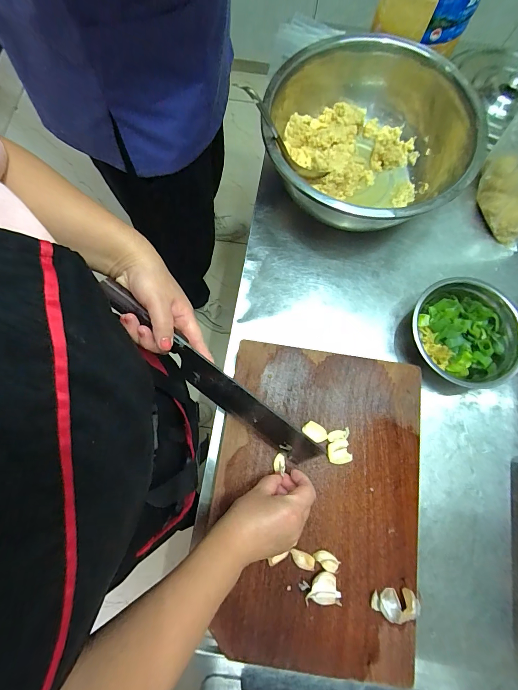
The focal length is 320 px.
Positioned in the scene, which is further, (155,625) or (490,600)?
(490,600)

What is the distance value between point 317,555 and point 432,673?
8.50 inches

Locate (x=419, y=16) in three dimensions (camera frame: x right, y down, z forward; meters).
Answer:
(0.263, -0.538, 0.517)

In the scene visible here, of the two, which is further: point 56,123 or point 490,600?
point 56,123

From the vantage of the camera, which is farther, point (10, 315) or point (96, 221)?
point (96, 221)

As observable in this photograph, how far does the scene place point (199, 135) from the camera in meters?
0.558

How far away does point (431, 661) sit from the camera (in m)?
0.424

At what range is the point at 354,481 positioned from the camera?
0.442 m

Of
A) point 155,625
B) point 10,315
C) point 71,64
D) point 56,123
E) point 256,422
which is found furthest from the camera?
point 56,123

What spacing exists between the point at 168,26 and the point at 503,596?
88.5cm

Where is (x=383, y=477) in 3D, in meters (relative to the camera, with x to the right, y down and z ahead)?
(0.172, 0.182, 0.446)

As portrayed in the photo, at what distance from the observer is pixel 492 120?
2.110ft

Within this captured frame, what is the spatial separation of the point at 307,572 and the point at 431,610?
18.1cm

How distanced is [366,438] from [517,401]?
0.260m

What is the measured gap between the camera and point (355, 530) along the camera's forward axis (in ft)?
1.406

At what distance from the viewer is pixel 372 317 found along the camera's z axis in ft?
1.732

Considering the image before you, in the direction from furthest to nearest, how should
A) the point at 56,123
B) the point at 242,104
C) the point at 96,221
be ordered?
the point at 242,104, the point at 56,123, the point at 96,221

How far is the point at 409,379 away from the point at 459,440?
125 millimetres

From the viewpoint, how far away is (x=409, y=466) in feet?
1.474

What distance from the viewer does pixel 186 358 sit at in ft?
1.230

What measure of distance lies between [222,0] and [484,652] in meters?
0.904

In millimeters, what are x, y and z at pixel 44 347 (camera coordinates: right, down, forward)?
(-109, 1, 162)

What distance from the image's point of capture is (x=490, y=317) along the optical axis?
1.626 feet
